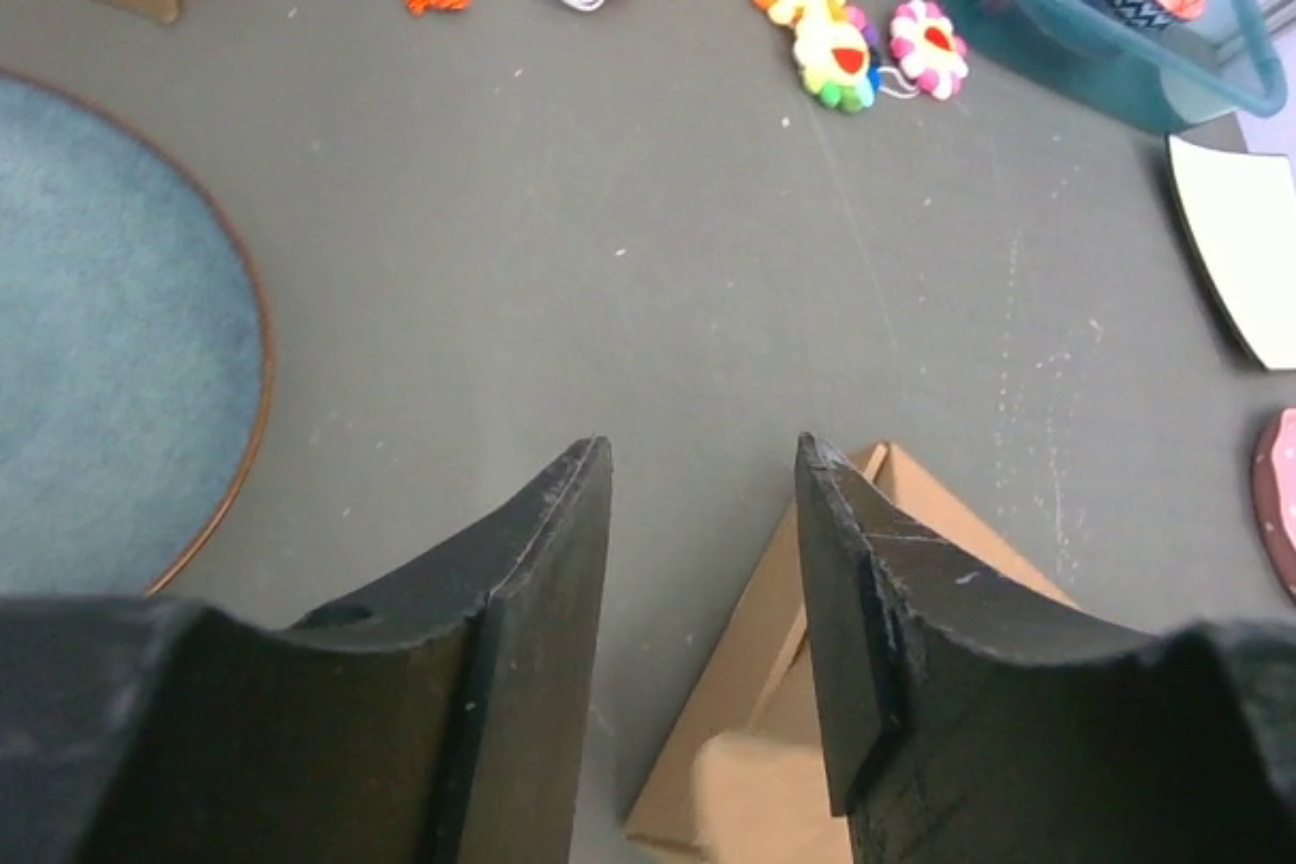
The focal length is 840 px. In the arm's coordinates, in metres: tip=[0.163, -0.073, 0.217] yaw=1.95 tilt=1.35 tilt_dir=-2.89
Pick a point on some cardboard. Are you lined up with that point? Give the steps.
Cardboard: pixel (942, 505)
Spot straight below the gripper: (432, 609)
Error right in the image ≈ 0.205 m
Error up in the image ≈ 0.054 m
Image right, in the arm's axes = (cos(yaw), sin(yaw)) = (cos(1.95), sin(1.95)) = (-0.370, 0.929)
Image up, in the arm's axes = (-sin(yaw), cos(yaw)) = (-0.929, -0.370)
Move = error right * image right + error up * image up = 0.205 * (-0.370, 0.929) + 0.054 * (-0.929, -0.370) = (-0.126, 0.170) m
New position = tip + move = (0.163, -0.073) + (-0.126, 0.170) = (0.037, 0.097) m
Length of the move = sqrt((-0.126)^2 + 0.170^2) = 0.212 m
Lined up (within 0.02 m)? 0.212 >= 0.02, so no
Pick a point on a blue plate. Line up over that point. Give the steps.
Blue plate: pixel (108, 373)
Spot straight below the gripper: (432, 609)
Error right in the image ≈ -0.121 m
Error up in the image ≈ 0.066 m
Image right, in the arm's axes = (cos(yaw), sin(yaw)) = (cos(1.95), sin(1.95)) = (-0.370, 0.929)
Image up, in the arm's axes = (-sin(yaw), cos(yaw)) = (-0.929, -0.370)
Move = error right * image right + error up * image up = -0.121 * (-0.370, 0.929) + 0.066 * (-0.929, -0.370) = (-0.017, -0.137) m
New position = tip + move = (0.163, -0.073) + (-0.017, -0.137) = (0.146, -0.210) m
Length of the move = sqrt((-0.017)^2 + (-0.137)^2) = 0.138 m
Lined up to begin with (within 0.02 m)? 0.138 >= 0.02, so no
